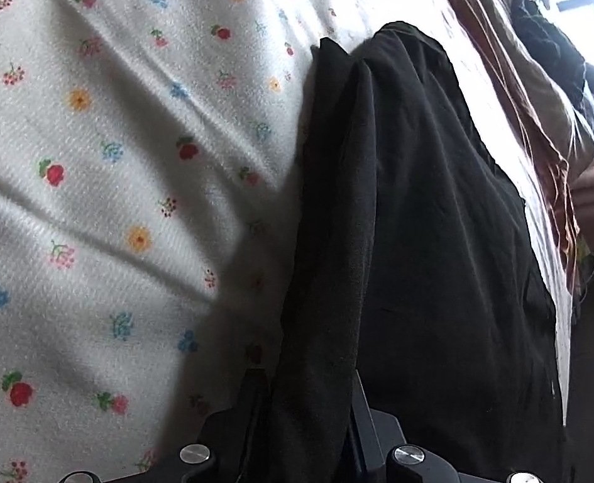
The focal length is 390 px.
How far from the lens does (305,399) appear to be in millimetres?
90

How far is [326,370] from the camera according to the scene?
0.095m

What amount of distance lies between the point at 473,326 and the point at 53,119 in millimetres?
195

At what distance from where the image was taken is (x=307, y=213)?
144mm

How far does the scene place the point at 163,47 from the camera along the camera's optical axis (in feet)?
0.366

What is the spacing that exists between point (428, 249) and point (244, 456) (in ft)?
0.432

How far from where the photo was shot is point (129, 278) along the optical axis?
0.091m

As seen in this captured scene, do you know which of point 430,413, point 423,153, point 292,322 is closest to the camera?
point 292,322

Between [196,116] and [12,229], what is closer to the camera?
[12,229]

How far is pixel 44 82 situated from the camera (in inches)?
3.13

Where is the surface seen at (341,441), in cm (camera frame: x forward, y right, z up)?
(8.5, 1.1, -4.9)

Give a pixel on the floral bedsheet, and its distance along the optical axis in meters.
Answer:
(12, 158), 0.071 meters

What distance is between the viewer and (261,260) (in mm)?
127

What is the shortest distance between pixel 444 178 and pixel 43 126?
0.603ft

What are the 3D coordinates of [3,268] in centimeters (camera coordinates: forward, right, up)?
(6.6, -6.3, -0.4)

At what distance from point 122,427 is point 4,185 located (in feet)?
0.210

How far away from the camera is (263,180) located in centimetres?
13.3

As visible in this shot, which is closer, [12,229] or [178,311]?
[12,229]
